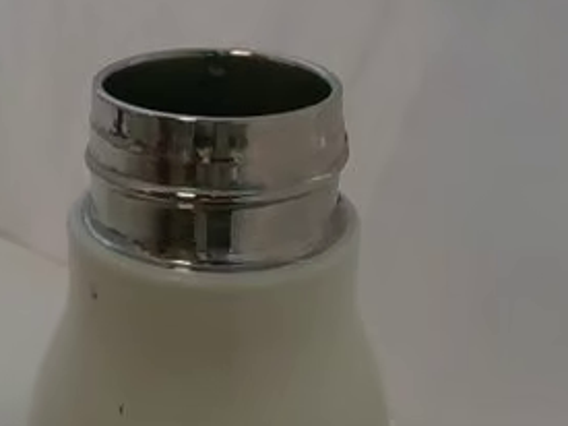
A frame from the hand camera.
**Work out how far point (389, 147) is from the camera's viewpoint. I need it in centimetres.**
47.1 centimetres

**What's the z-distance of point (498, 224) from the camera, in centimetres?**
46.5 centimetres

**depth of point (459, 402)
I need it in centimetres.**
50.7 centimetres

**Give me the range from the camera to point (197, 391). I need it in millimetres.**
125 millimetres

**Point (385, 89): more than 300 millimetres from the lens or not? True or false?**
True

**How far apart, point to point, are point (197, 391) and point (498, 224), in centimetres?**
36.5 centimetres

